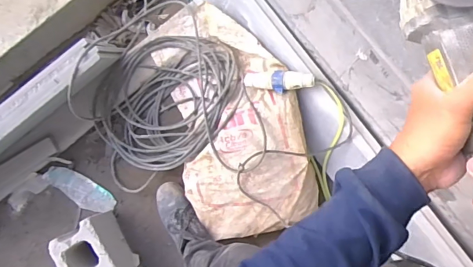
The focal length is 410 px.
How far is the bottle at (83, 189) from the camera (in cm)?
134.7
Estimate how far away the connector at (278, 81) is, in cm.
113.1
